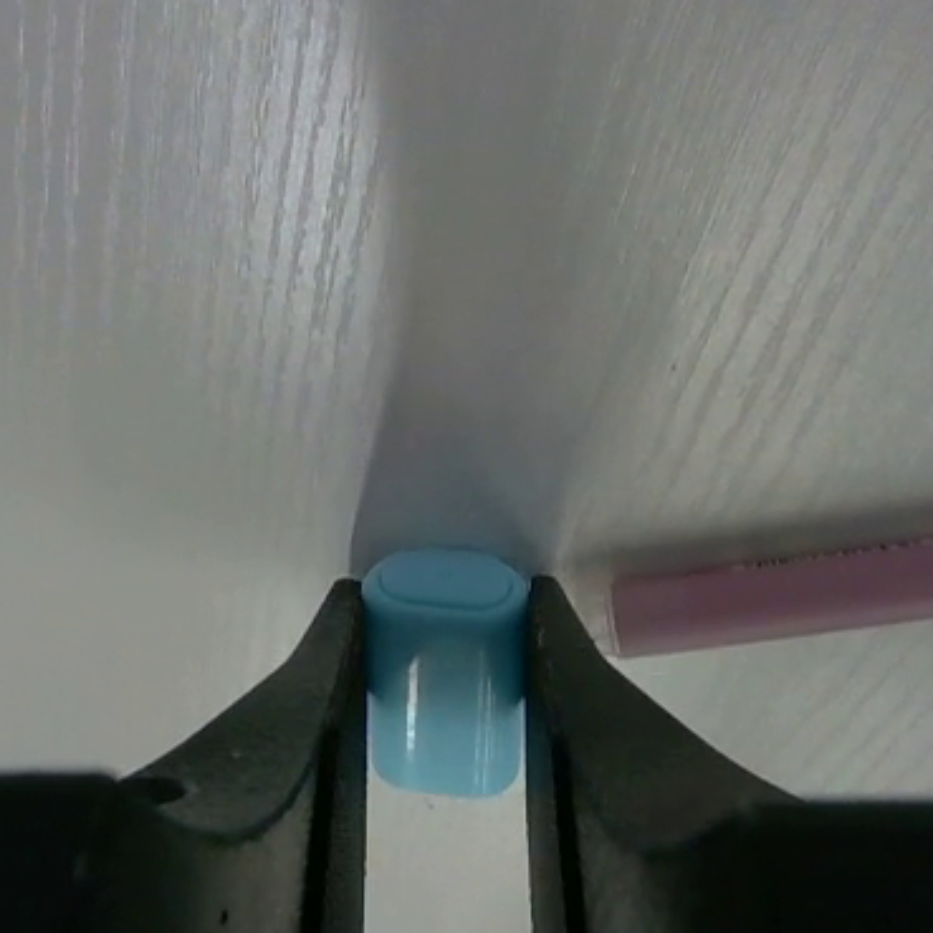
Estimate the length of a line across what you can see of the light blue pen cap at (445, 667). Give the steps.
True size ≈ 3.8 cm
Edge pixels: (445, 549), (445, 792)
Apparent size = 792 − 549 = 243 px
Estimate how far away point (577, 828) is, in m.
0.076
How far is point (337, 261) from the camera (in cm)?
12.1
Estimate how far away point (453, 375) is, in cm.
13.0
